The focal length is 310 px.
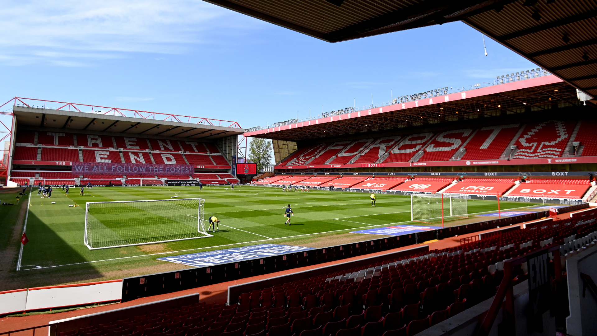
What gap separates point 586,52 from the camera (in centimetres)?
1145

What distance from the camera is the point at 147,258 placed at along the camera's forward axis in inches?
520

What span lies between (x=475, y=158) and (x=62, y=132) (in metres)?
79.1

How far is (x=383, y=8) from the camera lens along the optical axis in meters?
7.74

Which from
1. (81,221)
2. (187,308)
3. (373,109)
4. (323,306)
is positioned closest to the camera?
(323,306)

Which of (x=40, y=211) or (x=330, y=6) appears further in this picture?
(x=40, y=211)

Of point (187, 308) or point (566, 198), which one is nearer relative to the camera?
point (187, 308)

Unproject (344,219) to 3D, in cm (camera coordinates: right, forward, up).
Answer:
(348, 2359, -388)

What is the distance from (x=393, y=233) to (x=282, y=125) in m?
48.8

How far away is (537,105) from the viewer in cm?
4041

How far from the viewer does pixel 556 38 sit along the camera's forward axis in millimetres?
10547

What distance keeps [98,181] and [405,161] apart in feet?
192

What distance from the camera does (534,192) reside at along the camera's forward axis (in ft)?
121

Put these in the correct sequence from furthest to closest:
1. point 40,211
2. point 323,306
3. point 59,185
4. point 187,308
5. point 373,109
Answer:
point 59,185 > point 373,109 > point 40,211 > point 187,308 > point 323,306

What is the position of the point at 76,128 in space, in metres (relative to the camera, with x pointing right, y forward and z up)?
(-47.84, 66.94, 8.39)

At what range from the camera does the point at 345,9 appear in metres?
7.83

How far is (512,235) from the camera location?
40.6ft

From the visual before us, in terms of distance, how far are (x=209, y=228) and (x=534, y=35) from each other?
17540 mm

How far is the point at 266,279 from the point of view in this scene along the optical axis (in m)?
8.66

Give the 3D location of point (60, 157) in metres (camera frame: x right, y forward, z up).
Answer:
(-46.08, 60.34, 1.96)

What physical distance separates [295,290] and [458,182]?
46.7m

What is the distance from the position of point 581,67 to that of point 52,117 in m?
70.2

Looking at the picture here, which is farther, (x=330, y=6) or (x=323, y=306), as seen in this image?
(x=330, y=6)
